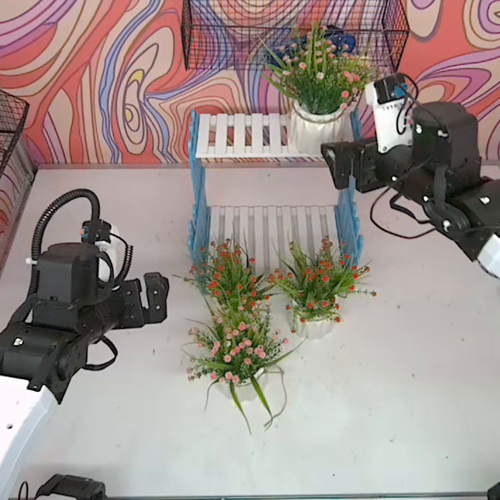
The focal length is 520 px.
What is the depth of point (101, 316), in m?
0.620
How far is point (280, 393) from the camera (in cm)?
86.8
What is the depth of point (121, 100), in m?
1.129
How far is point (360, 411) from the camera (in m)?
0.867
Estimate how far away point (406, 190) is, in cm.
62.7
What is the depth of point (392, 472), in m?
0.823
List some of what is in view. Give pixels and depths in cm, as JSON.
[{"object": "blue stapler in basket", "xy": [341, 41], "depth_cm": 87.2}]
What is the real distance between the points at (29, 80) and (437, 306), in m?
0.948
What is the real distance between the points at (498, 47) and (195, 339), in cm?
82.7
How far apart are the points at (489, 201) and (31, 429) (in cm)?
50.6
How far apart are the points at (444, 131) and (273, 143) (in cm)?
38.0
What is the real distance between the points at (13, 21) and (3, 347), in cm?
71.6
